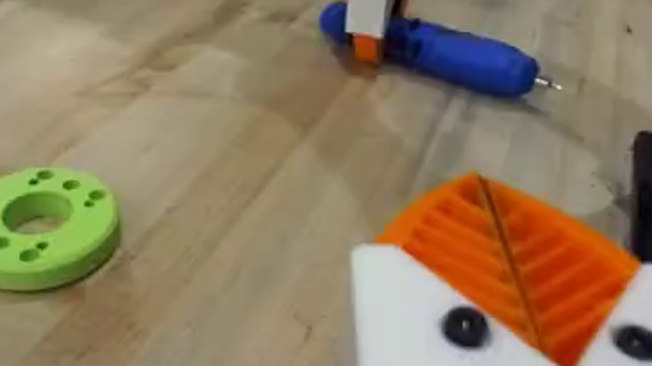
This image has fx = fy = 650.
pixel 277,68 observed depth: 57.7 centimetres.
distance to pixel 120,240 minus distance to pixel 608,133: -16.7 centimetres.
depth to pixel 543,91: 60.3 centimetres.
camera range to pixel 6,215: 37.2 centimetres.
